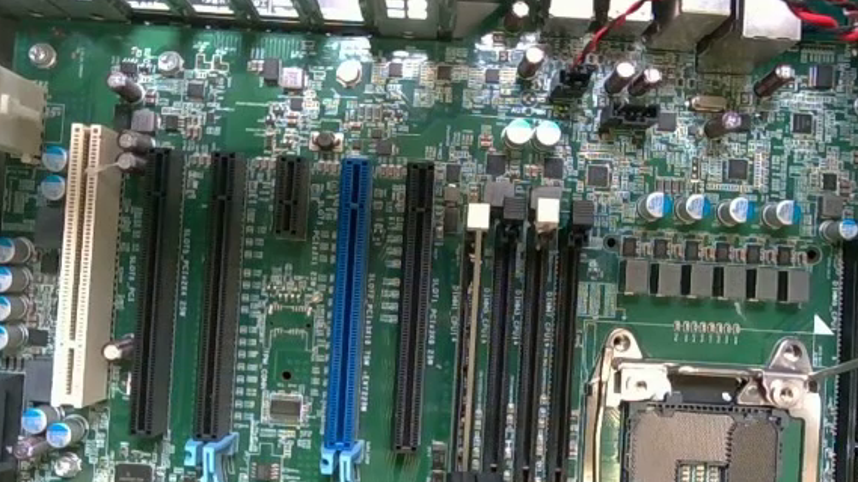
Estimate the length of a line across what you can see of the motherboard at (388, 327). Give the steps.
Actual size ≈ 26.7 cm
Edge pixels: (21, 321), (837, 336)
Size in the image = √((837 − 21)² + (336 − 321)²) = 816 px
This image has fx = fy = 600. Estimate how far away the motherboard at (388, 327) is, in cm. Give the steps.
Distance from the camera = focal length × actual size ÷ size in the image = 600 × 26.7 ÷ 816 = 19.6 cm
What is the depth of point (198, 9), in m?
0.185
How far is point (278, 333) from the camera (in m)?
0.193
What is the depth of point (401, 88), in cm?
19.5
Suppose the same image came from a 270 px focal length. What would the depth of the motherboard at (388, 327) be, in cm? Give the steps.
Distance from the camera = focal length × actual size ÷ size in the image = 270 × 26.7 ÷ 816 = 8.8 cm
